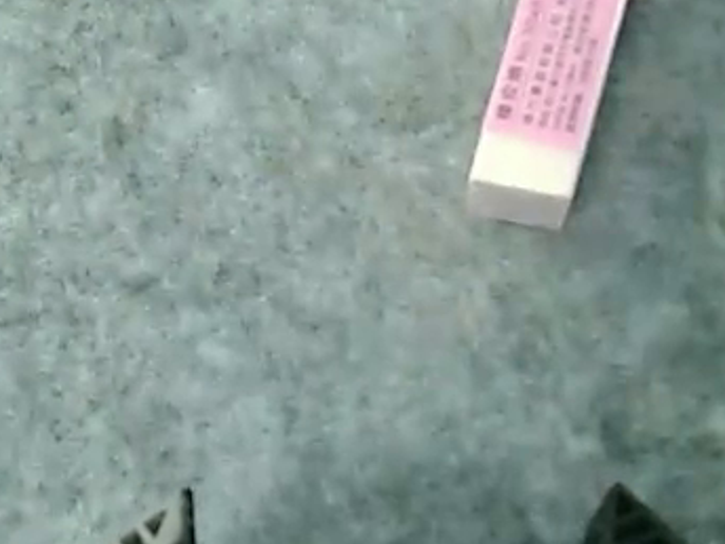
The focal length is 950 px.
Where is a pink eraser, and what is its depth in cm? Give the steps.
Pixel: (570, 32)
Edge pixels: (510, 22), (614, 52)
Span in pixels = √((614 − 510)² + (52 − 22)²) = 108 px
Real span ≈ 1.5 cm
Depth = focal length × real span / span in pixels = 950 × 1.5 / 108 = 13.2 cm
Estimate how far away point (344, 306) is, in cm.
14.8
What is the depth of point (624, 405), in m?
0.138
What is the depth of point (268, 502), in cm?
14.5
